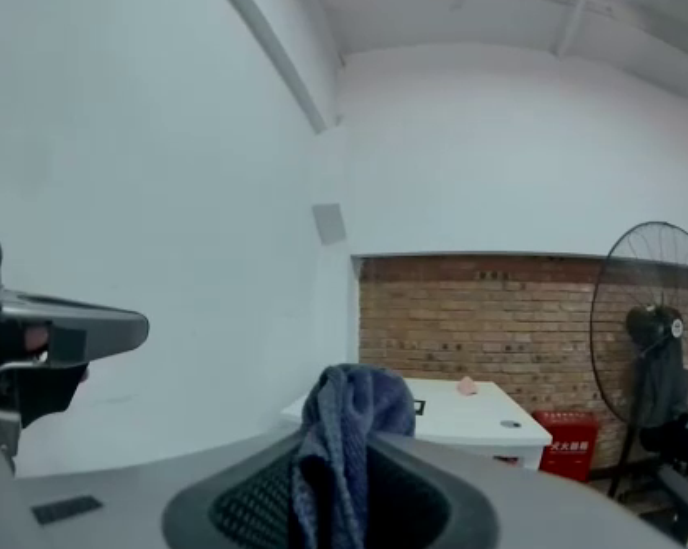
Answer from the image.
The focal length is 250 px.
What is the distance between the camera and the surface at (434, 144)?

1395 millimeters

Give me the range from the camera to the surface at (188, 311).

520 millimeters

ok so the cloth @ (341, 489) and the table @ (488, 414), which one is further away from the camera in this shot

the table

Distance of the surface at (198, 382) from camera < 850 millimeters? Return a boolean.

true

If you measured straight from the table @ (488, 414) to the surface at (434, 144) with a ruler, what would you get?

1438 millimeters

